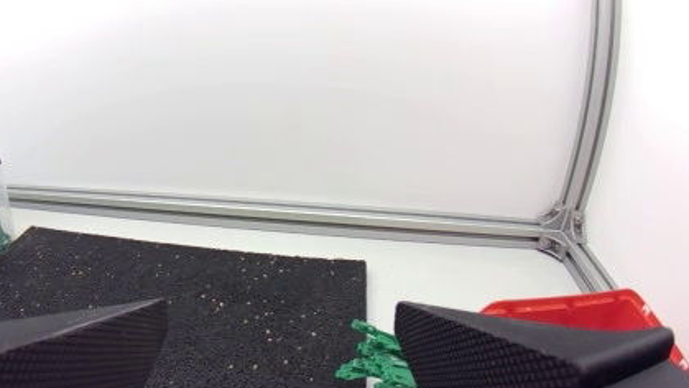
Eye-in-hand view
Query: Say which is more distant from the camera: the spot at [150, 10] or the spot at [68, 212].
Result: spot at [68, 212]
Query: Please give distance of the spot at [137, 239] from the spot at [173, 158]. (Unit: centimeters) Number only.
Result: 15.4
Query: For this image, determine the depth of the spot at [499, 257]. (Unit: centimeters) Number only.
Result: 56.7
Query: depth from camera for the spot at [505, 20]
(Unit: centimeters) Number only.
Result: 48.5
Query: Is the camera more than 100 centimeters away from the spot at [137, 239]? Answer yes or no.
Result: No.
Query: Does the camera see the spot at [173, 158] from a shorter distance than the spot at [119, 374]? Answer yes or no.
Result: No.
